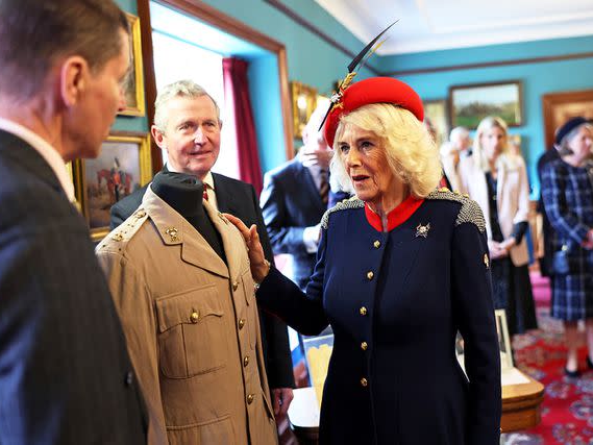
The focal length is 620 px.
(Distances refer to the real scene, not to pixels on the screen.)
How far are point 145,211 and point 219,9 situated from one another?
3453mm

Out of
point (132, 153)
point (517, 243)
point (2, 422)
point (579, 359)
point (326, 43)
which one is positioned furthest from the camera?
point (326, 43)

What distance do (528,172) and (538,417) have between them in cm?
883

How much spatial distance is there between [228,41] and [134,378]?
441cm

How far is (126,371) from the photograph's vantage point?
1.01 metres

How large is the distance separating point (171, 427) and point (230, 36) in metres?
4.01

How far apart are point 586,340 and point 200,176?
4742mm

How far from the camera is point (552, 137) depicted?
10.9 m

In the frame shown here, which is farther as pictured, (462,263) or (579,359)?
(579,359)

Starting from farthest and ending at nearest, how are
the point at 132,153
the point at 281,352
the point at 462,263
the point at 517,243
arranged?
the point at 517,243, the point at 132,153, the point at 281,352, the point at 462,263

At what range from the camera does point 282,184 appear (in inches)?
134

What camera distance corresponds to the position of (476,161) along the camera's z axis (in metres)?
4.83

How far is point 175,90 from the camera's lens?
7.42 ft

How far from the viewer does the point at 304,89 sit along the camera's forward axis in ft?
21.4

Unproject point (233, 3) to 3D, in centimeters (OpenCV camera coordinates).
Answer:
(-49, -170, 484)

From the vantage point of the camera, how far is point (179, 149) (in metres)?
2.24

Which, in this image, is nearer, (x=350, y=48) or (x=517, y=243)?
(x=517, y=243)

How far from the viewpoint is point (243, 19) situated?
504 centimetres

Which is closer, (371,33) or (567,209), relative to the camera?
(567,209)

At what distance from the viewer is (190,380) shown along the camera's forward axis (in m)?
1.38

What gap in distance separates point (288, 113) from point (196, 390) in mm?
4852

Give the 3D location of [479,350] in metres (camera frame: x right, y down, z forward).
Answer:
(0.49, 0.35, 1.68)

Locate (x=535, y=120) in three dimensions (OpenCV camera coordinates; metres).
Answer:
(4.18, -1.79, 10.98)
